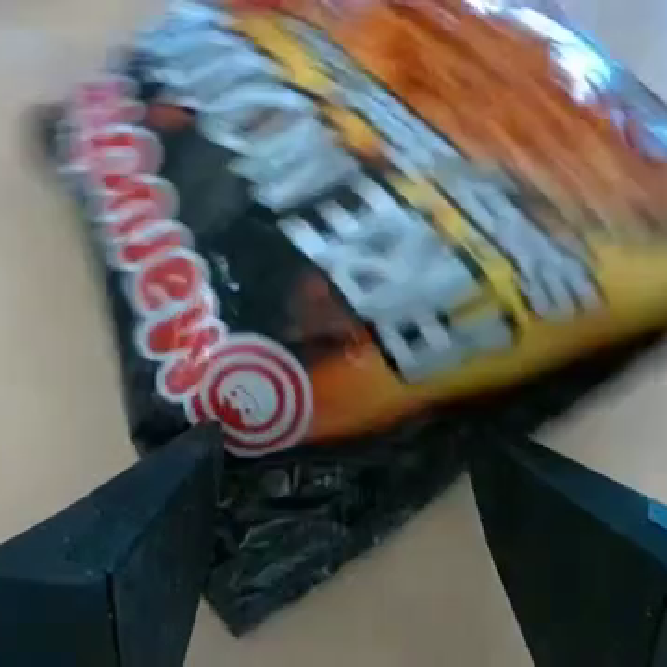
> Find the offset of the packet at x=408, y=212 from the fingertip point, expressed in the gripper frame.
10 mm right, then 41 mm up, then 4 mm forward
